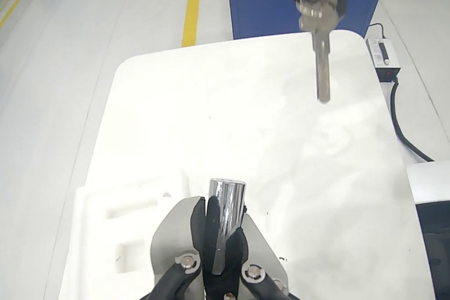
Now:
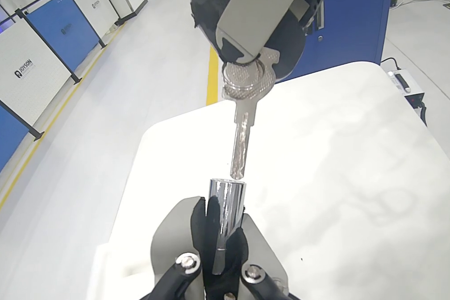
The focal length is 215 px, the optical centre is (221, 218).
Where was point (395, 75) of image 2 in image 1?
[379, 43]
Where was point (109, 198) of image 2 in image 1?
[68, 134]
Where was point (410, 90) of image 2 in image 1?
[389, 62]
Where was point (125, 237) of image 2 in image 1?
[103, 181]
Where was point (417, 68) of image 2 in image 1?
[400, 39]
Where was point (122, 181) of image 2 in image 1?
[82, 116]
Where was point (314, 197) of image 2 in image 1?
[285, 161]
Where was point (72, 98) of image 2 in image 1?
[18, 5]
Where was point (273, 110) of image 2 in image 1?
[259, 66]
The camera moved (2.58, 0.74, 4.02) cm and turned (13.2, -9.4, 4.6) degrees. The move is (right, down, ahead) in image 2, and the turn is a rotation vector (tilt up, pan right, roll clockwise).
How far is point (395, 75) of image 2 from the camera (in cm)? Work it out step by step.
In image 1: (379, 43)
Lens distortion: too large to triangulate
Estimated depth ≈ 111.8 cm
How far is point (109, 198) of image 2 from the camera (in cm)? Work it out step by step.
In image 1: (68, 134)
Lens distortion: too large to triangulate
Estimated depth ≈ 154.3 cm
